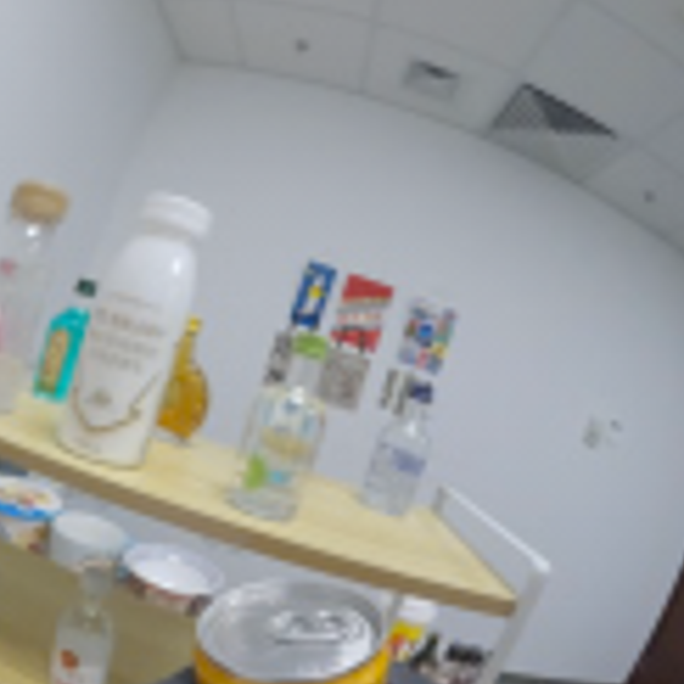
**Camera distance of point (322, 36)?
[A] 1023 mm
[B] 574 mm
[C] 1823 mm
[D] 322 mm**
[C]

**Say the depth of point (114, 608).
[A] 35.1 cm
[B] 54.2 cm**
[A]

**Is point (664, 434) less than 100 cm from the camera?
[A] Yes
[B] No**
[B]

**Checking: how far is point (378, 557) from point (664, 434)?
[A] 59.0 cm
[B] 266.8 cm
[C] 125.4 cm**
[B]

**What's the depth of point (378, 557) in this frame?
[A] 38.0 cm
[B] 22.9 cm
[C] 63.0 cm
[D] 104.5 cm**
[B]

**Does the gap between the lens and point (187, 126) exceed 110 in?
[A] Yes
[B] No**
[B]

